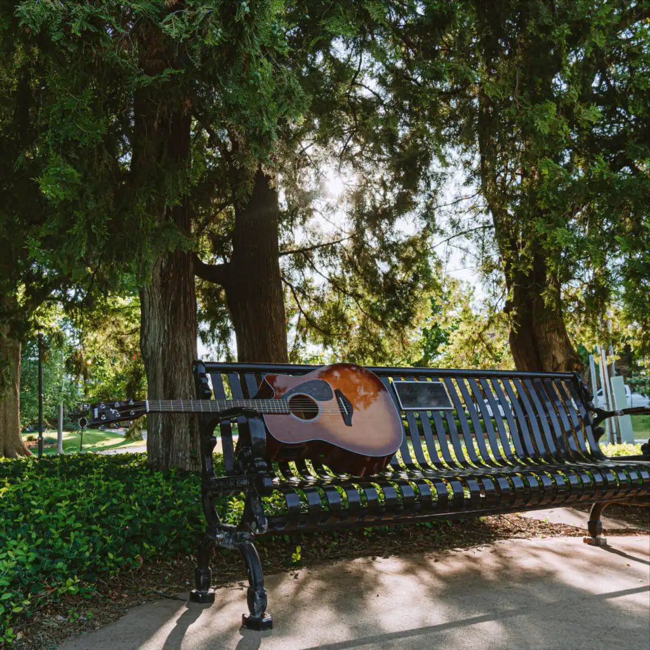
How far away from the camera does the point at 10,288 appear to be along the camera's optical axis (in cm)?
560

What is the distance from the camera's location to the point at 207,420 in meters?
3.12

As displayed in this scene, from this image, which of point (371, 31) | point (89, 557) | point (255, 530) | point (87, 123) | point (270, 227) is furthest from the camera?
point (270, 227)

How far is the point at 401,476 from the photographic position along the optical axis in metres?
3.37

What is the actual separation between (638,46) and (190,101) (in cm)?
458

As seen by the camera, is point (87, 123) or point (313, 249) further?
point (313, 249)

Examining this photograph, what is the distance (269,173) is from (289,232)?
11.7ft

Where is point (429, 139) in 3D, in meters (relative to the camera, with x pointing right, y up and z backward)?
(1.09, 1.94, -6.64)

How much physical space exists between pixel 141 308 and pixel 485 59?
434 cm

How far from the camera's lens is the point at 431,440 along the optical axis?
3893 millimetres

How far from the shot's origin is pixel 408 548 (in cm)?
447

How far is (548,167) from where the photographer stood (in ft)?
18.5

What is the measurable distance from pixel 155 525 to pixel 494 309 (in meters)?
6.15

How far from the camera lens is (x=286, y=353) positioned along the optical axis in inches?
299

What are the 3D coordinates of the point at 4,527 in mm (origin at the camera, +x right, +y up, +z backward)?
(-1668, -1056, -3312)

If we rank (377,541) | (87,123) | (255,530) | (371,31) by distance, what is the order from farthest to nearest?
(371,31) > (377,541) > (87,123) > (255,530)

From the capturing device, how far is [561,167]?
18.6ft

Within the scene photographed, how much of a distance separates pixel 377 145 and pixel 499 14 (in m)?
1.73

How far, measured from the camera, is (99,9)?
11.1ft

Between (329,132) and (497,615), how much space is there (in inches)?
187

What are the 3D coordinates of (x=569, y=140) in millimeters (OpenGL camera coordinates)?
(2504, 1887, -6508)

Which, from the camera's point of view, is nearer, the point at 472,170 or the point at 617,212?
the point at 617,212
